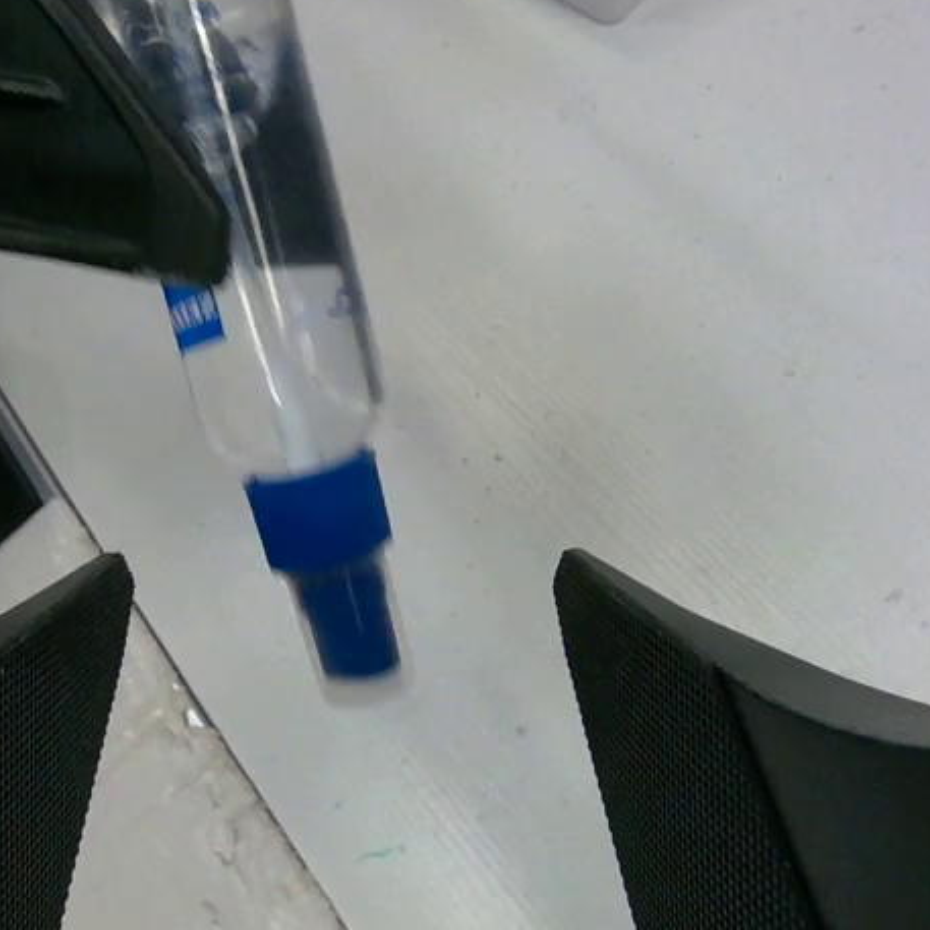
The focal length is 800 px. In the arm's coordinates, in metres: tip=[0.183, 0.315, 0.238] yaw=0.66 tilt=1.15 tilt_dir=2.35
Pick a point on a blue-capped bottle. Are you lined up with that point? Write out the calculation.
Blue-capped bottle: at (275, 344)
Spot straight below the gripper: (344, 550)
Gap right in the image ≈ 0.001 m
Gap up in the image ≈ 0.026 m
Image right, in the arm's axes = (cos(yaw), sin(yaw)) = (cos(0.66), sin(0.66)) = (0.790, 0.613)
Image up, in the arm's axes = (-sin(yaw), cos(yaw)) = (-0.613, 0.790)
Move = gap right × image right + gap up × image up = 0.001 × (0.790, 0.613) + 0.026 × (-0.613, 0.790) = (-0.015, 0.021) m
New position = tip + move = (0.183, 0.315) + (-0.015, 0.021) = (0.168, 0.336) m
Distance to move = √((-0.015)² + 0.021²) = 0.026 m
Lined up (within 0.02 m)? 0.026 ≥ 0.02, so no
